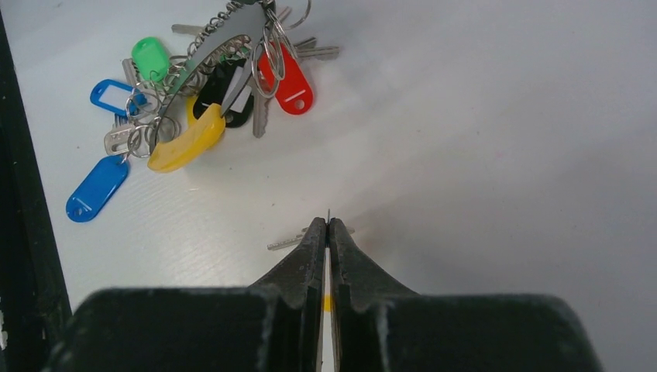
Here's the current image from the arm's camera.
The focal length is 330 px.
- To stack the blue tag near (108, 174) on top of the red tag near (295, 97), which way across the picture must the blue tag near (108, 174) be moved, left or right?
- Right
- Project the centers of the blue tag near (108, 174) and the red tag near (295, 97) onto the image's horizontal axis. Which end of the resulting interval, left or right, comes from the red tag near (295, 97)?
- Right
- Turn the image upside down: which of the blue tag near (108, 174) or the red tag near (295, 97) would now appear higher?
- The blue tag
